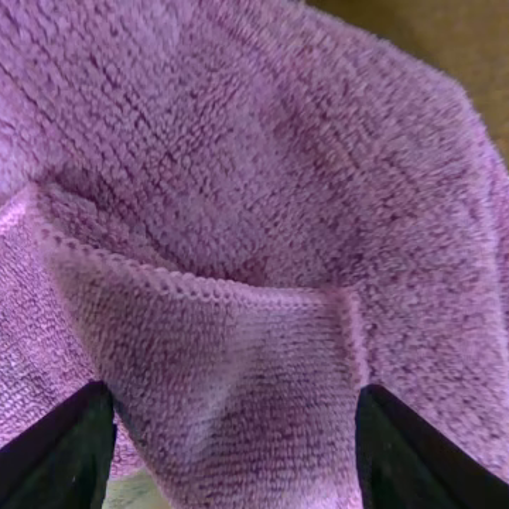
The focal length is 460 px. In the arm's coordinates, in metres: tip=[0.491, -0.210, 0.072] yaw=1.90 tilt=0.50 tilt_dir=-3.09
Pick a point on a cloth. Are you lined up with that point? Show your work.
Cloth: pixel (168, 198)
Where the gripper would land: (221, 399)
Offset right in the picture ≈ -0.014 m
Offset up in the picture ≈ 0.050 m
Picture right, in the arm's axes = (cos(yaw), sin(yaw)) = (cos(1.90), sin(1.90)) = (-0.323, 0.946)
Picture up, in the arm's axes = (-sin(yaw), cos(yaw)) = (-0.946, -0.323)
Move = offset right × picture right + offset up × picture up = -0.014 × (-0.323, 0.946) + 0.050 × (-0.946, -0.323) = (-0.043, -0.029) m
Target = tip + move = (0.491, -0.210) + (-0.043, -0.029) = (0.448, -0.239) m
Distance to move = √((-0.043)² + (-0.029)²) = 0.052 m
Lined up (within 0.02 m)? 0.052 ≥ 0.02, so no
